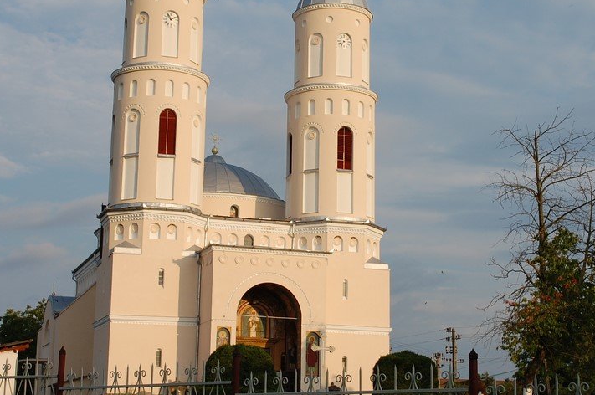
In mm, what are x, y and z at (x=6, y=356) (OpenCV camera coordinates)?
(-9611, 5252, 34095)

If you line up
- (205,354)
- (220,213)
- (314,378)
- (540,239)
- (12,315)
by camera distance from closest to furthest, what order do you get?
(314,378), (540,239), (205,354), (220,213), (12,315)

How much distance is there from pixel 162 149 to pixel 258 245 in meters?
4.87

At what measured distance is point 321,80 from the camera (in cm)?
3822

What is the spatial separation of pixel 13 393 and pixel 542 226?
15.3 metres

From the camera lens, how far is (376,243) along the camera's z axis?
123 ft

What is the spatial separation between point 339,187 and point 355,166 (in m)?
1.01

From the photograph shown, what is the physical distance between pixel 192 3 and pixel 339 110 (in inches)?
264

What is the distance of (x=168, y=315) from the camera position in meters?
34.7

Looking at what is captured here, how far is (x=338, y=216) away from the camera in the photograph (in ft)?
121

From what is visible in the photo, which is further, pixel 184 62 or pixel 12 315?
pixel 12 315

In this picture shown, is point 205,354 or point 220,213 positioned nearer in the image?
point 205,354

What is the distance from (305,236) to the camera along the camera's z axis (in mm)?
37287

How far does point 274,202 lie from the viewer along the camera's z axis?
4097cm

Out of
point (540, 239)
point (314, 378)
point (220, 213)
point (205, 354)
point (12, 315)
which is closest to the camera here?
point (314, 378)

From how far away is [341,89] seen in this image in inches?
1496

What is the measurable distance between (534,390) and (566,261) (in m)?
3.08

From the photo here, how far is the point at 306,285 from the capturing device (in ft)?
115

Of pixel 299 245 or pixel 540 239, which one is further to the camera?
pixel 299 245

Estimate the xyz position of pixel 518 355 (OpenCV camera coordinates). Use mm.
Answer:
(5160, 3682, 23725)

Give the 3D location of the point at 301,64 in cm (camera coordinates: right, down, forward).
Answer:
(16, -514, 3896)

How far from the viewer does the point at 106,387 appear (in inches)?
442

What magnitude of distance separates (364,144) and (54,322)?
13420 mm
